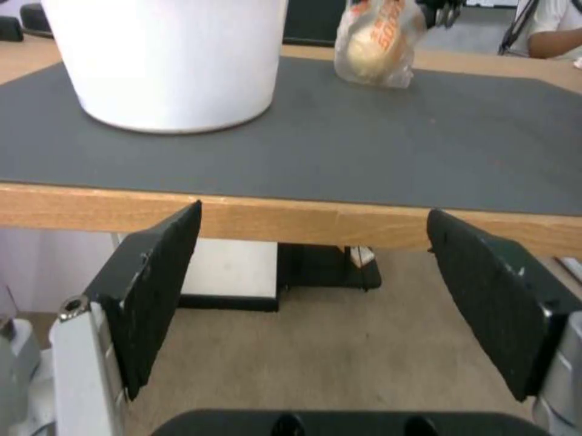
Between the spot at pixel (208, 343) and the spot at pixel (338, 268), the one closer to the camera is the spot at pixel (208, 343).
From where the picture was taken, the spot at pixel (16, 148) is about 9.2 in away.
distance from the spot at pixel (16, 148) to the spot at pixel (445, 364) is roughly 48.4 in
